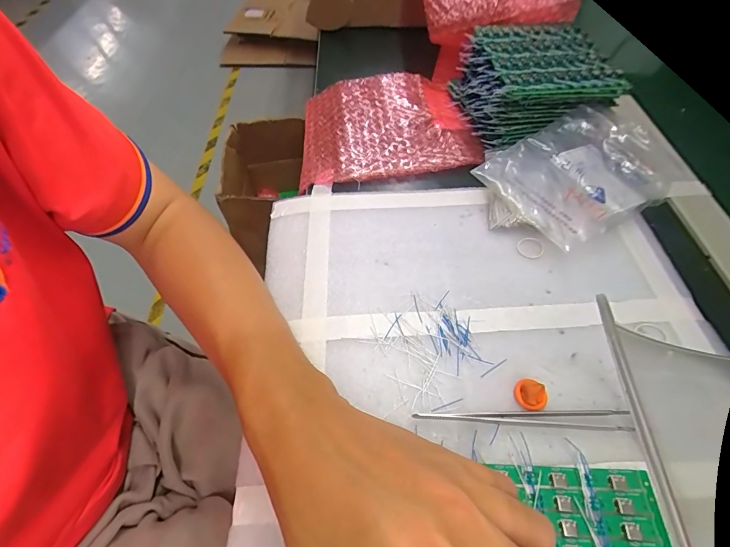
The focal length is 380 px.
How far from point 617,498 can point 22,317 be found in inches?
13.95

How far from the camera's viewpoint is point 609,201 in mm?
335

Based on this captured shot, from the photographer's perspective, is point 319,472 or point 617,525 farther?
point 617,525

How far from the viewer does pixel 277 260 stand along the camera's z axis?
33.2 centimetres

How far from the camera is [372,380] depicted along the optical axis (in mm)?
263

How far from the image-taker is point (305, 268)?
1.057ft

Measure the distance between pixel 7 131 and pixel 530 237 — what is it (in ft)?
1.180

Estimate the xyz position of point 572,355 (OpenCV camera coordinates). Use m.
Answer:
(0.149, 0.059, 0.274)

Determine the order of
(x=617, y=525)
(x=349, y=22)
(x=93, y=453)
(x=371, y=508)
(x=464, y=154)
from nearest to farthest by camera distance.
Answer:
(x=371, y=508)
(x=617, y=525)
(x=93, y=453)
(x=464, y=154)
(x=349, y=22)

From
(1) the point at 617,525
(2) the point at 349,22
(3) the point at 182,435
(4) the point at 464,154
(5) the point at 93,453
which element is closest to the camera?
(1) the point at 617,525

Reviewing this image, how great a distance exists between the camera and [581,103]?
38.4cm

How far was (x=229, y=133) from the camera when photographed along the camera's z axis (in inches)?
34.92

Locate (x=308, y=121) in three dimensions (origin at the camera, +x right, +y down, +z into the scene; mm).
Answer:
(-69, -186, 466)

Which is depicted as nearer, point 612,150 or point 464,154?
point 612,150

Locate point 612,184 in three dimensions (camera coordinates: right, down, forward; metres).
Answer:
(0.225, -0.081, 0.346)

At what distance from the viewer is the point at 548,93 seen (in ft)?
1.220

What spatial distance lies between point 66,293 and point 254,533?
199mm

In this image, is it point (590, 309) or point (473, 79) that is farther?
point (473, 79)

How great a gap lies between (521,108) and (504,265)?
0.586 feet

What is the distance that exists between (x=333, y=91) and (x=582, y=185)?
299 mm

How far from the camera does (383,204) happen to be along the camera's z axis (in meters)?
0.367

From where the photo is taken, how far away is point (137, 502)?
0.332 meters

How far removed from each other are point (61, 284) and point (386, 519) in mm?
254
